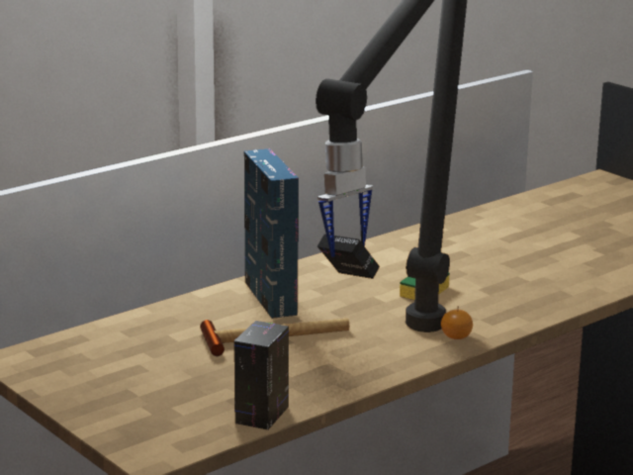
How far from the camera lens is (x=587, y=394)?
13.313ft

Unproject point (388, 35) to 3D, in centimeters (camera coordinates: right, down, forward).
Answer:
(12.3, -34.6, 258.6)

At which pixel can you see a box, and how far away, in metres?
[271,232], 2.903 metres

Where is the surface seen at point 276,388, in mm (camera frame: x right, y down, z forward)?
(-68, 255, 2552)

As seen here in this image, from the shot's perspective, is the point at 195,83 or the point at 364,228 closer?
the point at 364,228

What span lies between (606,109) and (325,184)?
4.777 ft

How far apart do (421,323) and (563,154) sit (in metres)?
3.470

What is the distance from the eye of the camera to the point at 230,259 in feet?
11.435

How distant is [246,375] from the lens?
99.35 inches

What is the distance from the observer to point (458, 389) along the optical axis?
415.8cm

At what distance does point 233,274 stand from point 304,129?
37.5 cm

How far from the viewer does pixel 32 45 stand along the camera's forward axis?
580.6 cm

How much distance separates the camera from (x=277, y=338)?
8.278 ft

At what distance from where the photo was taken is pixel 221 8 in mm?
5844

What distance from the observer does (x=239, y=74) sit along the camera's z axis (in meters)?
5.949

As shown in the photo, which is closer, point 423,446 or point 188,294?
point 188,294

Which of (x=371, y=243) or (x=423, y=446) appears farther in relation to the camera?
(x=423, y=446)

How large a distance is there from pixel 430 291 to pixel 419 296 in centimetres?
2.4
